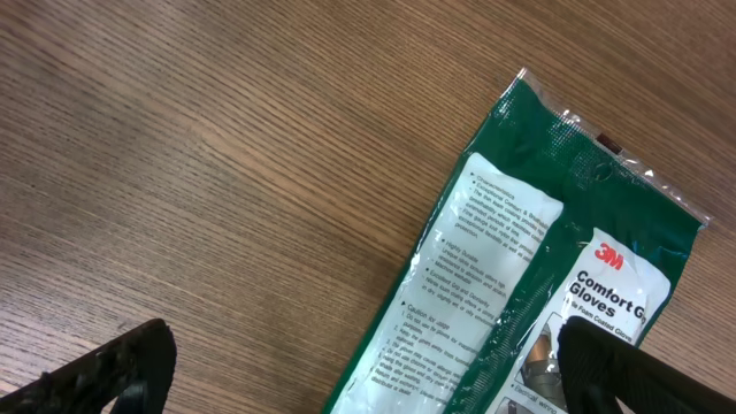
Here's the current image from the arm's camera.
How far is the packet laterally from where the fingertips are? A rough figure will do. Right 4 inches
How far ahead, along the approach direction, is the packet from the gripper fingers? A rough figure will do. 3 inches
